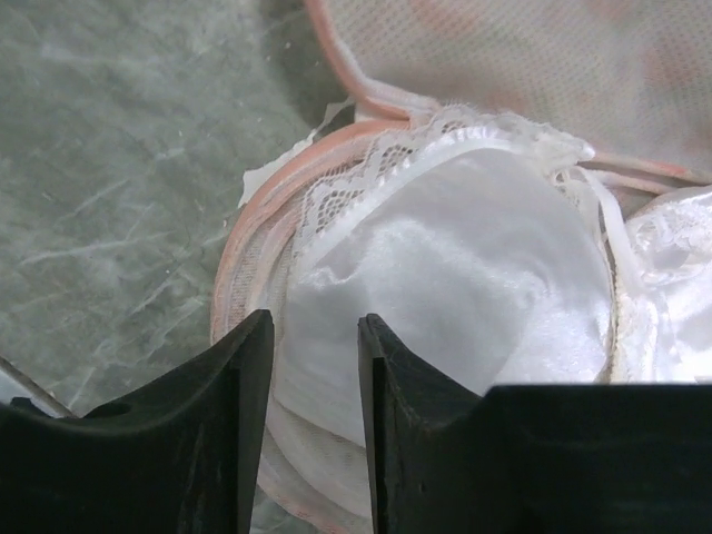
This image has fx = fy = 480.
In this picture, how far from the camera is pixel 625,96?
22.4cm
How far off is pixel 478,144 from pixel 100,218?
14.6cm
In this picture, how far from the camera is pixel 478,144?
18.2cm
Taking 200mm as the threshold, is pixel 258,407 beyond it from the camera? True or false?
false
